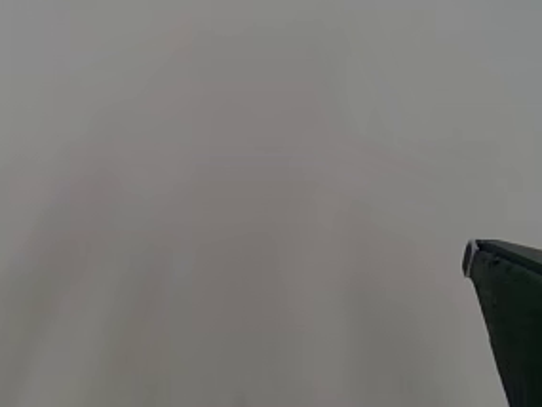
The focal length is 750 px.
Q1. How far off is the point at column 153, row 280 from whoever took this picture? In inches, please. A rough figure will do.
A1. 7 in.

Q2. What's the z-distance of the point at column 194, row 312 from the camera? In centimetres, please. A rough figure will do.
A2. 17 cm.

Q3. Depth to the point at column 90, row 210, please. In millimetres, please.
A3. 192 mm.

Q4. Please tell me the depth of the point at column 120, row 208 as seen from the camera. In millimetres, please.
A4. 194 mm.

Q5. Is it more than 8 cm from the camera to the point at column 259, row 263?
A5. Yes.

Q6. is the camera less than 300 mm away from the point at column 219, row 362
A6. Yes.

